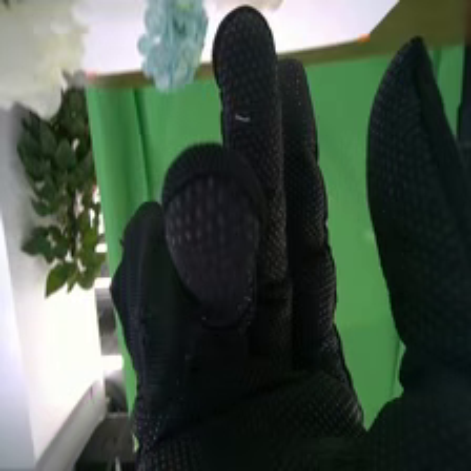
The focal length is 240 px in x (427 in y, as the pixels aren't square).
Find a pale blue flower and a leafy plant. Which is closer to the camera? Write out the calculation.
Pale blue flower: pixel (173, 43), depth ≈ 13.6 cm
Leafy plant: pixel (55, 156), depth ≈ 221.6 cm
Depths: 13.6 < 221.6
Closer to the camera: pale blue flower
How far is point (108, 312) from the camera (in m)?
3.13
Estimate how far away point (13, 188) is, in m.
2.13
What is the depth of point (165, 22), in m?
0.13
